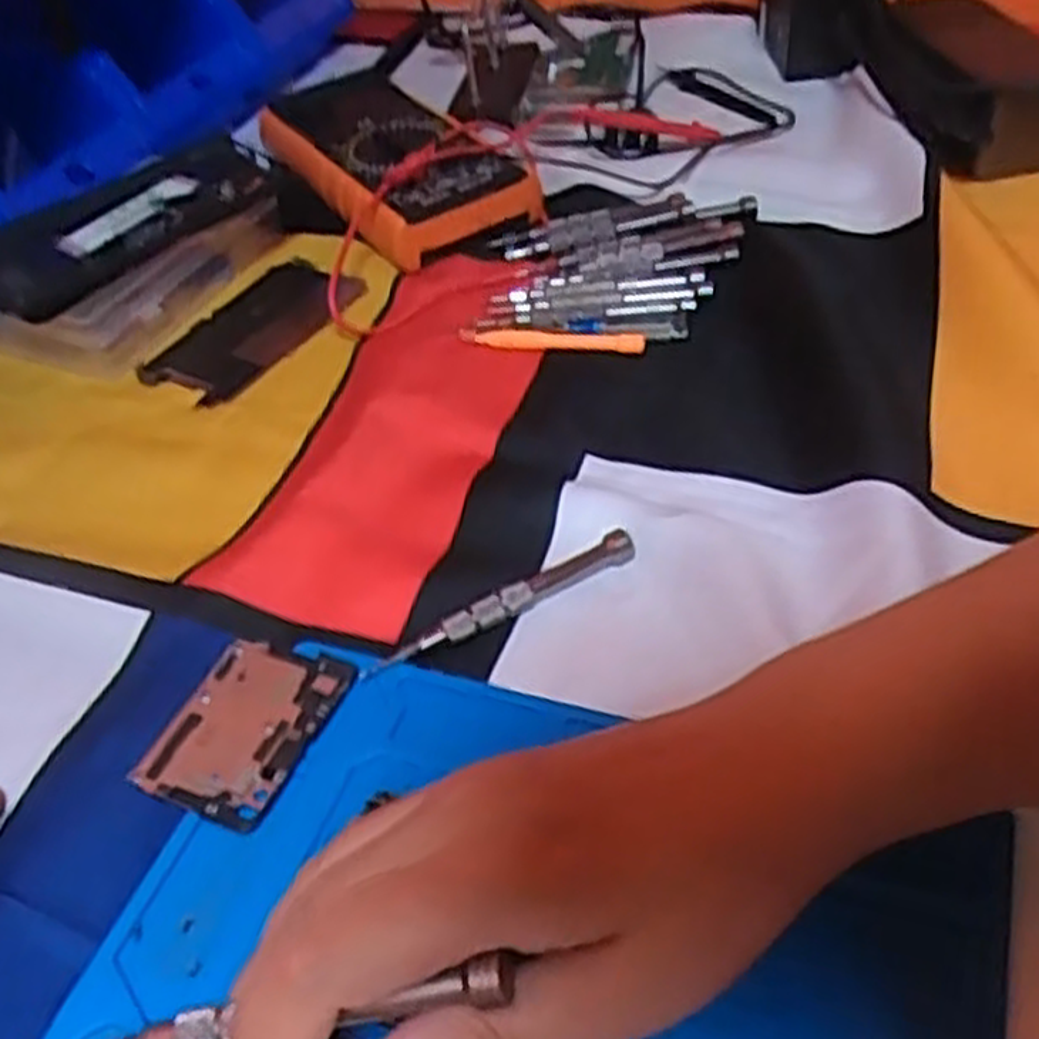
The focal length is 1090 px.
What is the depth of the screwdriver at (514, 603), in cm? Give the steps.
Edge pixels: (361, 679), (632, 539)
Actual size parallel to the image plane: about 10.4 cm
Apparent size = sqrt((632 - 361)^2 + (679 - 539)^2) = 305 px
Distance = focal length * actual size / apparent size = 1090 * 10.4 / 305 = 37.2 cm
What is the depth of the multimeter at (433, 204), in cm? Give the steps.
Edge pixels: (261, 113), (541, 214)
Actual size parallel to the image plane: about 16.1 cm
Apparent size = sqrt((541 - 261)^2 + (214 - 113)^2) = 298 px
Distance = focal length * actual size / apparent size = 1090 * 16.1 / 298 = 58.9 cm
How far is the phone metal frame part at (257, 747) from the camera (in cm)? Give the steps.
Edge pixels: (328, 656), (214, 822)
Actual size parallel to the image plane: about 6.4 cm
Apparent size = sqrt((328 - 214)^2 + (822 - 656)^2) = 201 px
Distance = focal length * actual size / apparent size = 1090 * 6.4 / 201 = 34.7 cm
